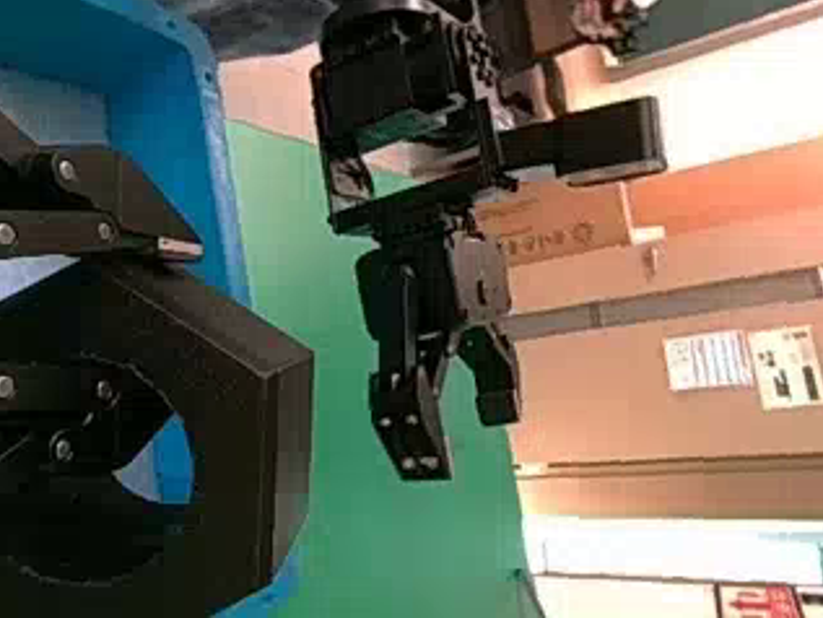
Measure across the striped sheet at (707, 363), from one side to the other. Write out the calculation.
Real span ≈ 20.9 cm
Opposite edges: (704, 333), (710, 387)
Apparent span = sqrt((710 - 704)^2 + (387 - 333)^2) = 54 px
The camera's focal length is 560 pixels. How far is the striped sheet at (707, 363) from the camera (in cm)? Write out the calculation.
Distance = focal length * real span / apparent span = 560 * 20.9 / 54 = 216.7 cm
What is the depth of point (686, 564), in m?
2.248
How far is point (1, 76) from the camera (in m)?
0.334
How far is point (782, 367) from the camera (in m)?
2.039
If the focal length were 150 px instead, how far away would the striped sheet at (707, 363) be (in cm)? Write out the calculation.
Distance = focal length * real span / apparent span = 150 * 20.9 / 54 = 58.1 cm
